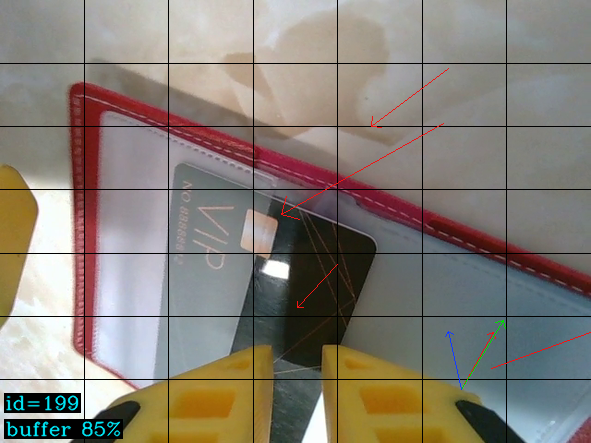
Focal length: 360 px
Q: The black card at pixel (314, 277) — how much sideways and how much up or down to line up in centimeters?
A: right by 0.4, then up by 2.3
